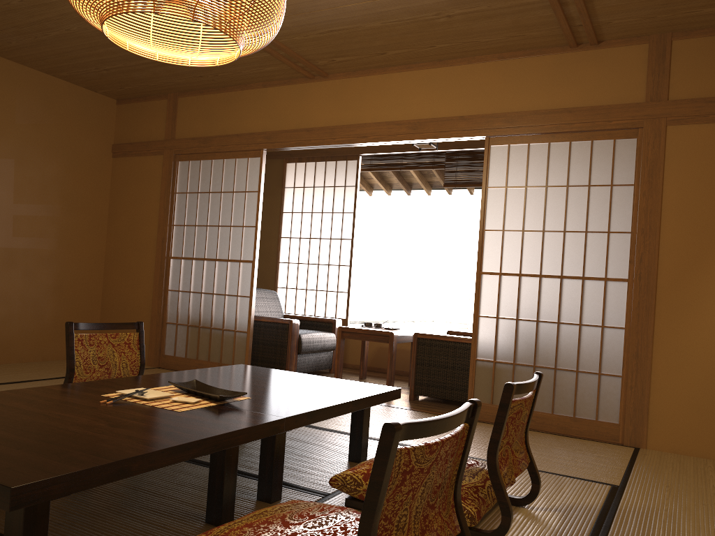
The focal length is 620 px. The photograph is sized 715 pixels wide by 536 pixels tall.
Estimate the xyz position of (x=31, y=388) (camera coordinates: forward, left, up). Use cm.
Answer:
(237, 125, -41)

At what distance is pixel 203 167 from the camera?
933 cm

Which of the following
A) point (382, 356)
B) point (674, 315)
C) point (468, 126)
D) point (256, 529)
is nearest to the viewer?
point (256, 529)

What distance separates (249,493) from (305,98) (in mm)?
3429

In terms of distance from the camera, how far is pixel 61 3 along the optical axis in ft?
12.9

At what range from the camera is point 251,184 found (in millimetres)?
8882

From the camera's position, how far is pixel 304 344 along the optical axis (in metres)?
5.47

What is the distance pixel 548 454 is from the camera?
11.1 feet

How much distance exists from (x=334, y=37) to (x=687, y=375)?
3057 millimetres

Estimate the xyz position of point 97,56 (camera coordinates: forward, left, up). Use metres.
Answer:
(4.83, 2.03, 1.75)

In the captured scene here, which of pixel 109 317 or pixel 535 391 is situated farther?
pixel 109 317

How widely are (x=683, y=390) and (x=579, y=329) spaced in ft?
2.19

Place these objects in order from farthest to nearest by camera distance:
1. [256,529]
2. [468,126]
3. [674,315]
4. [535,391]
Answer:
1. [468,126]
2. [674,315]
3. [535,391]
4. [256,529]

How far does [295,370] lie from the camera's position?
543 centimetres

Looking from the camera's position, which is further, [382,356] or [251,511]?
[382,356]

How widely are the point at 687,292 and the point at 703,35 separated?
1511 mm

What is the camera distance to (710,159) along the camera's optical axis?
360cm

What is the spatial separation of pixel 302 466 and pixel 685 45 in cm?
326

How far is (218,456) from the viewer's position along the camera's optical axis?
6.81 ft

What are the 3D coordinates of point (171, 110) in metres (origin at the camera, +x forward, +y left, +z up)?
(5.65, 1.70, 1.55)

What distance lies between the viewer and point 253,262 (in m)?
5.16

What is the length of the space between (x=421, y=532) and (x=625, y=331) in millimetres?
2772
